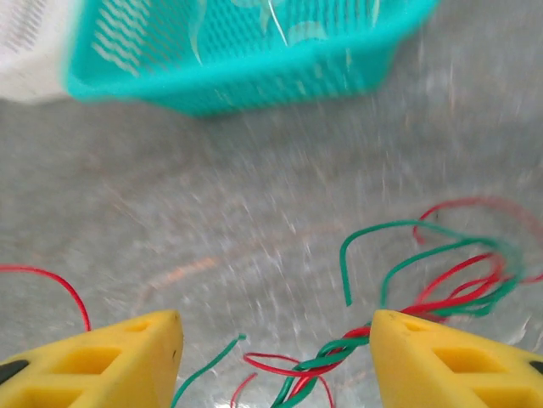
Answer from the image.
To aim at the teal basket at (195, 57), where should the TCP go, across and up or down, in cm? left: 8.2 and up: 5.7
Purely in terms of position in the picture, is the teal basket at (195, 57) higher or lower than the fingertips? higher
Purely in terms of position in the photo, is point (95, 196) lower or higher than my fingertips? higher
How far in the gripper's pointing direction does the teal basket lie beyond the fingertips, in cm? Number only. 30.0
